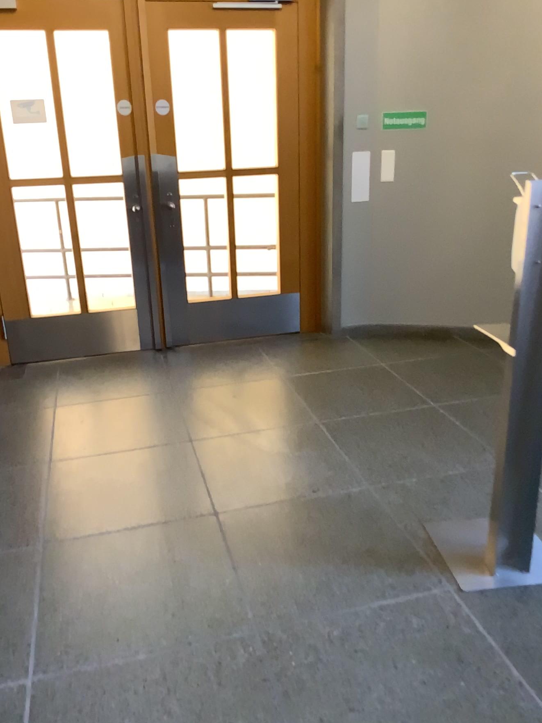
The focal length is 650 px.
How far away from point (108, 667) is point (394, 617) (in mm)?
909

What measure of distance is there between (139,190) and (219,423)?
1.75 m

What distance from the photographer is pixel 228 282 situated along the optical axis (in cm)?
465

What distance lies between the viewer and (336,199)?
457cm

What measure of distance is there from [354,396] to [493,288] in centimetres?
148

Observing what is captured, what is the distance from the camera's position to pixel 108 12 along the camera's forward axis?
3.88 meters

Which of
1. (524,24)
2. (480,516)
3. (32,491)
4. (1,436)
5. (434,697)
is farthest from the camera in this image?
(524,24)

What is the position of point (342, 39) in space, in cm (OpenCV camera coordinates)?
(47, -210, 420)

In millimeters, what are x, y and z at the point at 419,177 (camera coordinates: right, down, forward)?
(1022, -1264, 4468)

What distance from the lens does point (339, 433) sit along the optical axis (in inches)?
133

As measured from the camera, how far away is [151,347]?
15.1 ft

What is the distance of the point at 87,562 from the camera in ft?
7.98

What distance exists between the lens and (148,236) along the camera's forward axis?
4.38 m

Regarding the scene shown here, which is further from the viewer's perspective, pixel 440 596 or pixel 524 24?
pixel 524 24

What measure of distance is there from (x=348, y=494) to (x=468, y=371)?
1.57 metres

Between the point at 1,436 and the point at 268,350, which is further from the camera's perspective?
the point at 268,350

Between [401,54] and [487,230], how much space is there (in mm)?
1313

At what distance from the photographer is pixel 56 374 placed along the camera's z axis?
13.8 ft

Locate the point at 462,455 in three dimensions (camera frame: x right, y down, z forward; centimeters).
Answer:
(91, 44, 312)

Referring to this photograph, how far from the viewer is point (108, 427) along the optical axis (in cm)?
349

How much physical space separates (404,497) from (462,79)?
2.85 metres

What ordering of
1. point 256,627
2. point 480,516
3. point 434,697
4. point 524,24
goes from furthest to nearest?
point 524,24
point 480,516
point 256,627
point 434,697

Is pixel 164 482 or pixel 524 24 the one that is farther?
pixel 524 24
